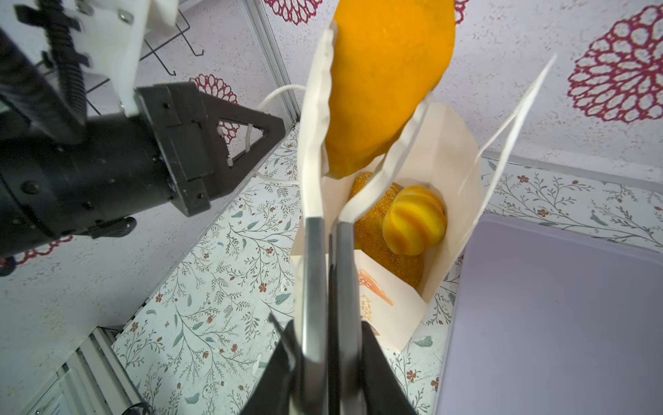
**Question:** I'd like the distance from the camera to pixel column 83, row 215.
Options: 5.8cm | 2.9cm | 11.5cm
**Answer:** 11.5cm

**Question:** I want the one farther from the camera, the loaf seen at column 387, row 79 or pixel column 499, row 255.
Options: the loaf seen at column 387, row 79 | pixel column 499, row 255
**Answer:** pixel column 499, row 255

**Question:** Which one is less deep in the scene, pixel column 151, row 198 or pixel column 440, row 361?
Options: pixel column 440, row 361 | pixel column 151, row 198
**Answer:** pixel column 151, row 198

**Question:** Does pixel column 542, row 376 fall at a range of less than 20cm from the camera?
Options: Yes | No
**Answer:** No

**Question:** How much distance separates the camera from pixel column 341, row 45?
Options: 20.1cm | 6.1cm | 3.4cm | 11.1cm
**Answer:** 11.1cm

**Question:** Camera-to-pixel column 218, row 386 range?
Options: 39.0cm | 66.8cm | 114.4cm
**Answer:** 39.0cm

